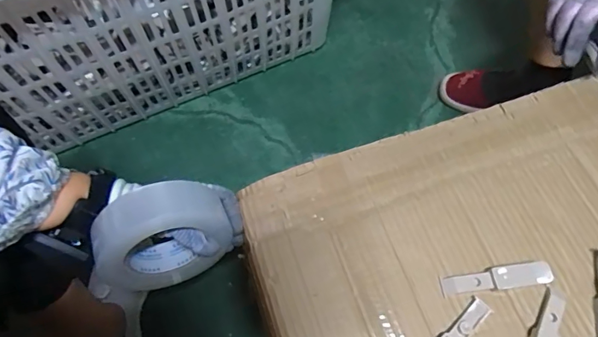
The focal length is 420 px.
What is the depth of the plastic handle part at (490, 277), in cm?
40.5
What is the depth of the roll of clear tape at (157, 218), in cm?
42.0
